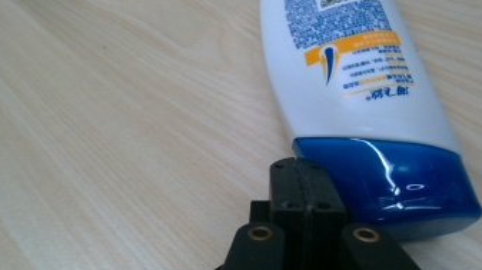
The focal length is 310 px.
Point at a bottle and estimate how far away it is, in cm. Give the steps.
Pixel: (368, 127)
Edge pixels: (291, 141), (428, 79)
Size in pixels = √((428 - 291)² + (141 - 79)²) = 150 px
Real size ≈ 5.6 cm
Depth = focal length × real size / size in pixels = 310 × 5.6 / 150 = 11.6 cm
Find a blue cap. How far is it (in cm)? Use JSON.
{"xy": [402, 183], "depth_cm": 9.8}
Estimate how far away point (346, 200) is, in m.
0.086
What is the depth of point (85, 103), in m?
0.168
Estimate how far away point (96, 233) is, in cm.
13.2
